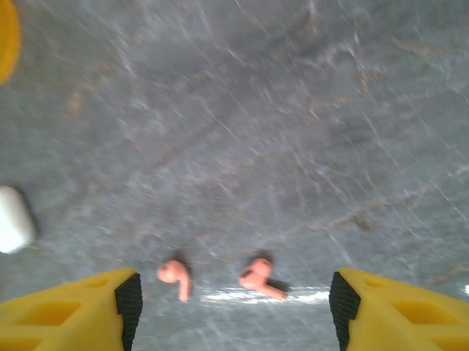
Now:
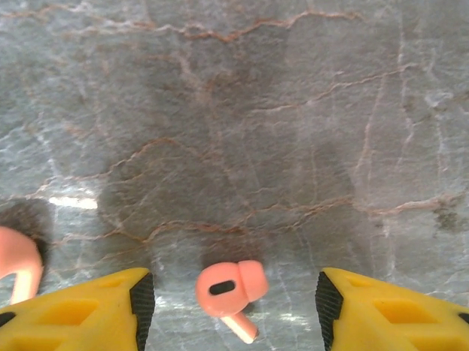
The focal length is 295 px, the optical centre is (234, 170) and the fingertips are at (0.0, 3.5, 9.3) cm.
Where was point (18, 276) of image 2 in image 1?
[180, 280]
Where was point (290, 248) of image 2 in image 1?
[288, 255]
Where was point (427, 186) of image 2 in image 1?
[341, 210]
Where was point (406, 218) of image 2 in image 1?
[340, 228]
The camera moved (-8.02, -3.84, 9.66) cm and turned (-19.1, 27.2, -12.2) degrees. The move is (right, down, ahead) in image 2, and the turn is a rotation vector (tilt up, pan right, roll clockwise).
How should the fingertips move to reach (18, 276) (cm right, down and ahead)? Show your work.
Match in image 1: (180, 280)
Lens distortion: small
Corrected for the turn = (180, 280) rotated by (19.1, -27.2, 12.2) degrees = (0, 156)
Disparity in y = 156 − 276 = -120 px
Pixels from centre = 156 − 170 = -14 px
Depth = (focal length × move down − pixels from centre × move ahead) / disparity = (295 × (-3.84) − (-14) × 9.66) / (-120) = (-1132.8 − (-135.24)) / (-120) = -997.56 / (-120) = 8.3 cm
Right of the camera = (x − centre x) × depth / focal length = (18 − 234) × 8.3 / 295 = -6.1 cm
Down from the camera = (y − centre y) × depth / focal length = (276 − 170) × 8.3 / 295 = 3.0 cm
From the fingertips = (right, down, depth) − fingertips = (-6.1, 3.0, 8.3) − (0.0, 3.5, 9.3) = (-6.1, -0.5, -1.0) cm
Would the fingertips close on that exact spot? no
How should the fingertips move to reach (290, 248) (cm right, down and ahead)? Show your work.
Match in image 1: (288, 255)
Lens distortion: small
Corrected for the turn = (288, 255) rotated by (19.1, -27.2, 12.2) degrees = (136, 149)
Disparity in x = 136 − 290 = -154 px
Pixels from centre = 136 − 234 = -98 px
Depth = (focal length × move right − pixels from centre × move ahead) / disparity = (295 × (-8.02) − (-98) × 9.66) / (-154) = (-2365.9 − (-946.68)) / (-154) = -1419.22 / (-154) = 9.2 cm
Right of the camera = (x − centre x) × depth / focal length = (290 − 234) × 9.2 / 295 = 1.7 cm
Down from the camera = (y − centre y) × depth / focal length = (248 − 170) × 9.2 / 295 = 2.4 cm
From the fingertips = (right, down, depth) − fingertips = (1.7, 2.4, 9.2) − (0.0, 3.5, 9.3) = (1.7, -1.1, -0.1) cm
Would the fingertips close on that exact spot? maybe
